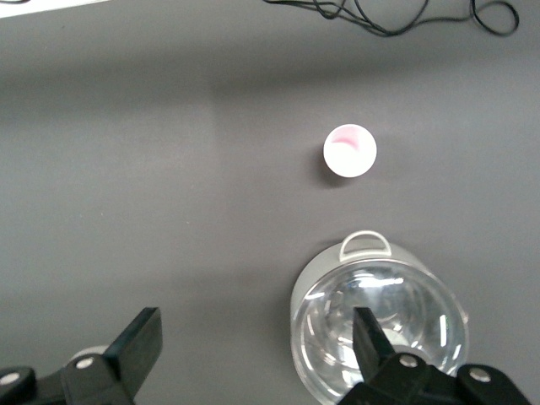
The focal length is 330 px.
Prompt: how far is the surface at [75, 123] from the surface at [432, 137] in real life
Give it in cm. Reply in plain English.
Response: That's roughly 63.0 cm.

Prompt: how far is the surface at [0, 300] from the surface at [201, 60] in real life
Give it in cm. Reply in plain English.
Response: That's roughly 60.1 cm.

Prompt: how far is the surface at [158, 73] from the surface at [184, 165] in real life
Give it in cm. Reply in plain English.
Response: That's roughly 16.7 cm.

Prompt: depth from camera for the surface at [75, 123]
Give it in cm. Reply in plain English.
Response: Depth: 58.9 cm.

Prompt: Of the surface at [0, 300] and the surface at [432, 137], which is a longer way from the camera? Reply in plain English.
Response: The surface at [0, 300] is more distant.

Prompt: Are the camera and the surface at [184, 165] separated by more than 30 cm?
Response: Yes

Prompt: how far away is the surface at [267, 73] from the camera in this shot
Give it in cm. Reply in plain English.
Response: Estimated at 55.7 cm.

